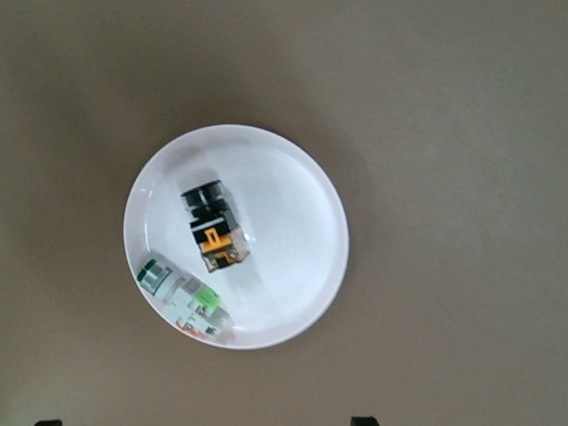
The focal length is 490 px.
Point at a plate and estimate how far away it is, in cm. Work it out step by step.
Position in the image: (284, 202)
Opposite edges: (155, 156), (322, 312)
Size in pixels = √((322 − 155)² + (312 − 156)²) = 229 px
Real size ≈ 18.4 cm
Distance = focal length × real size ÷ size in pixels = 490 × 18.4 ÷ 229 = 39.4 cm
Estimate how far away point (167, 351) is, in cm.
44.7
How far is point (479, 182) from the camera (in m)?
0.356
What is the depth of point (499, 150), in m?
0.347
